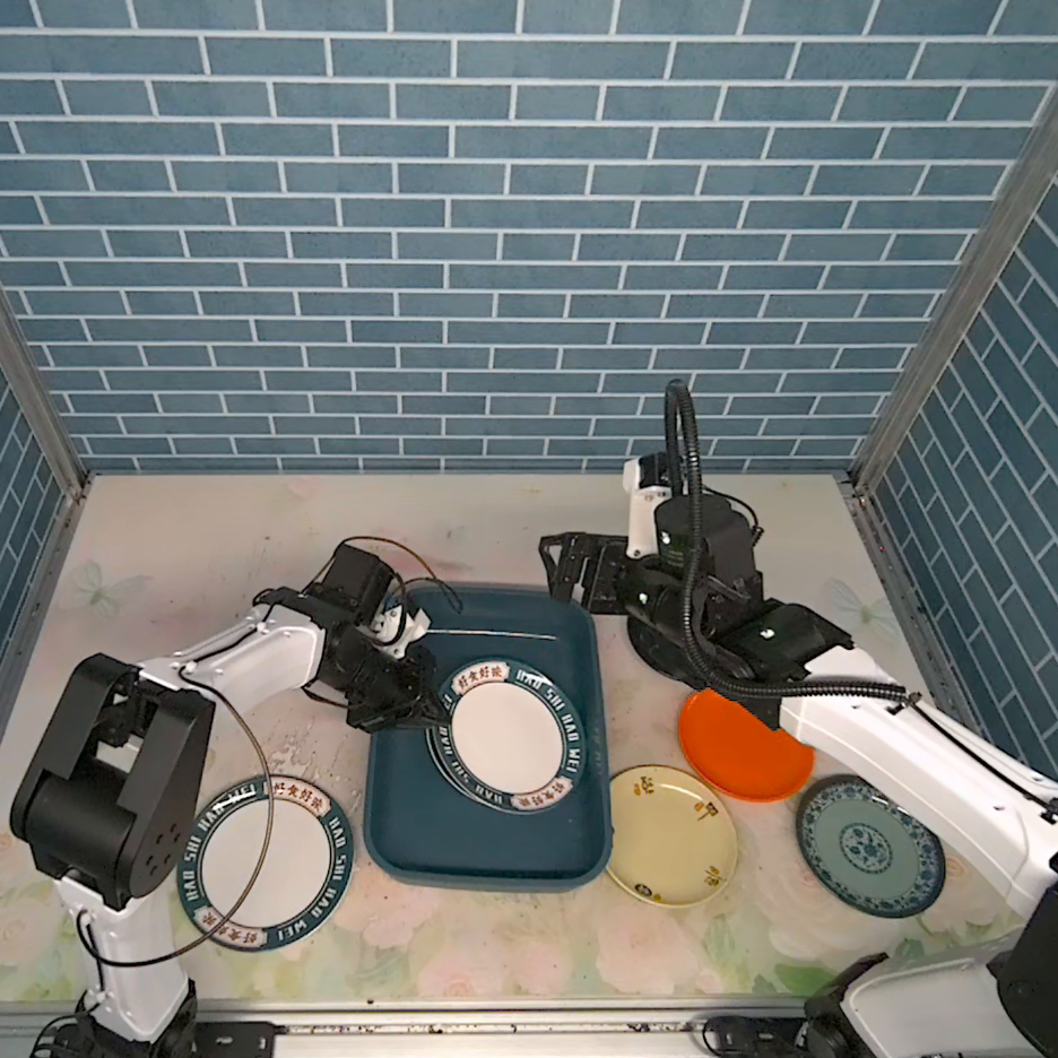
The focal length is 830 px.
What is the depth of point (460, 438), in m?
1.234
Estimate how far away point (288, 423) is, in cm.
122.6
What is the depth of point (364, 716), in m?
0.849
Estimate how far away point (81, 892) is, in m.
0.530
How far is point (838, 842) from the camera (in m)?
0.891
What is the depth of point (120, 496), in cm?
124.5
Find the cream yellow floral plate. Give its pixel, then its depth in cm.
(676, 839), 89.0 cm
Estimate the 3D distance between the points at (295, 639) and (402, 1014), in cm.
39.9
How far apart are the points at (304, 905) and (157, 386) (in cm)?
72.4
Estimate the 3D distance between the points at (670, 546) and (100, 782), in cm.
42.6
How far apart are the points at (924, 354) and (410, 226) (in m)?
0.695
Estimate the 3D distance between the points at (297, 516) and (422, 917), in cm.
59.9
